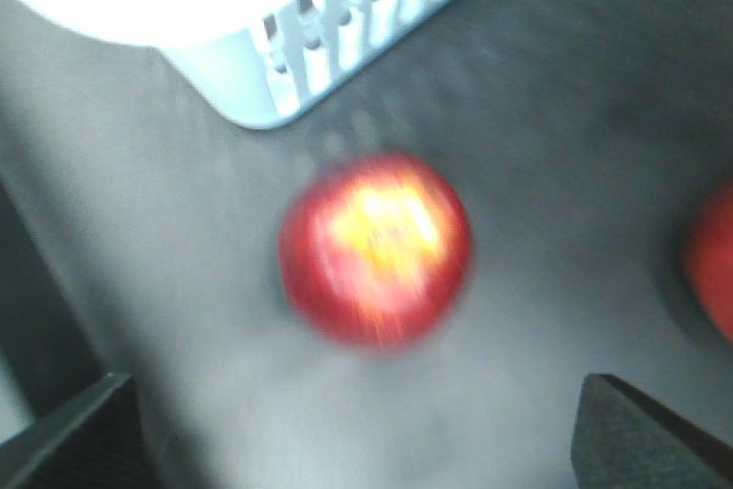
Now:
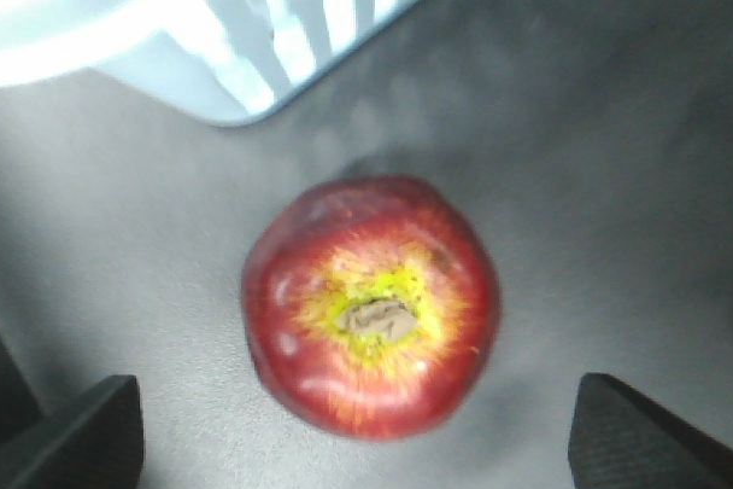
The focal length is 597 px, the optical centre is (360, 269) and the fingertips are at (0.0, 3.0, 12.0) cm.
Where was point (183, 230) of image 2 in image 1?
[223, 213]
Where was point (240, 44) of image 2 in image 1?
[286, 50]
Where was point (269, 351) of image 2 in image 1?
[312, 269]
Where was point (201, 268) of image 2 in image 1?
[239, 245]
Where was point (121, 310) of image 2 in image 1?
[173, 280]
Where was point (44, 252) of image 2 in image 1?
[106, 231]
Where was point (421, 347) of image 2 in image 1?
[423, 258]
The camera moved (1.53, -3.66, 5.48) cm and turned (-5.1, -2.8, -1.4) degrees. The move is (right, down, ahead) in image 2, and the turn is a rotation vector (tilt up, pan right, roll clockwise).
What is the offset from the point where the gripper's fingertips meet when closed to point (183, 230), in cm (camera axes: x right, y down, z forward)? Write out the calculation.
Same point in image 1: (223, 213)
Lens distortion: small
Corrected for the turn = (223, 213) rotated by (5.1, 2.8, 1.4) degrees = (254, 157)
Shift in y = 157 - 230 = -73 px
Pixels from centre = 157 - 269 = -112 px
Depth = (focal length × move down - pixels from centre × move ahead) / shift = (597 × (-3.66) - (-112) × 5.48) / (-73) = (-2185.02 - (-613.76)) / (-73) = -1571.26 / (-73) = 21.5 cm
Right of the camera = (x - centre x) × depth / focal length = (183 - 360) × 21.5 / 597 = -6.4 cm
Down from the camera = (y - centre y) × depth / focal length = (230 - 269) × 21.5 / 597 = -1.4 cm
Offset = (right, down, depth) - fingertips = (-6.4, -1.4, 21.5) - (0.0, 3.0, 12.0) = (-6.4, -4.4, 9.5) cm
Between the fingers? no
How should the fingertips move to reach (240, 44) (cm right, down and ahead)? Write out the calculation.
Same point in image 1: (286, 50)
Lens distortion: small
Corrected for the turn = (286, 50) rotated by (5.1, 2.8, 1.4) degrees = (319, -13)
Shift in x = 319 - 240 = 79 px
Pixels from centre = 319 - 360 = -41 px
Depth = (focal length × move right - pixels from centre × move ahead) / shift = (597 × 1.53 - (-41) × 5.48) / 79 = (913.41 - (-224.68)) / 79 = 1138.09 / 79 = 14.4 cm
Right of the camera = (x - centre x) × depth / focal length = (240 - 360) × 14.4 / 597 = -2.9 cm
Down from the camera = (y - centre y) × depth / focal length = (44 - 269) × 14.4 / 597 = -5.4 cm
Offset = (right, down, depth) - fingertips = (-2.9, -5.4, 14.4) - (0.0, 3.0, 12.0) = (-2.9, -8.4, 2.4) cm
Between the fingers? no
